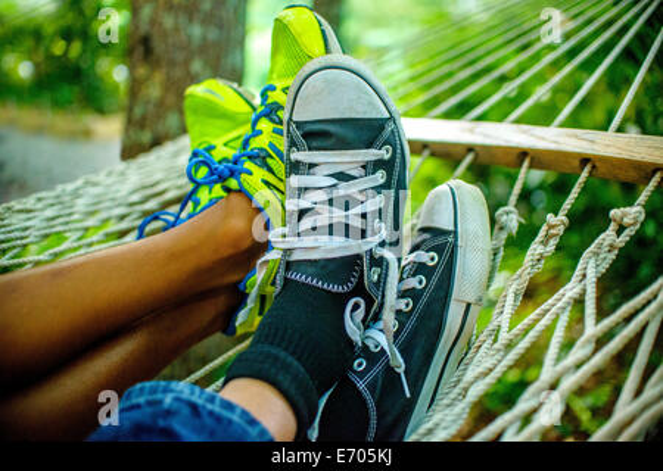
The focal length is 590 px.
Check whether the width of the black canvas sneaker near (344, 184) is under 0.06 m. Return JSON. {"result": false}
What is the depth value of the black canvas sneaker near (344, 184)? [metres] Return JSON. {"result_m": 0.448}
Looking at this photo, is the black sock or the neon yellow sneaker near (267, 142) farther from where the picture was taken? Return JSON. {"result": "neon yellow sneaker"}
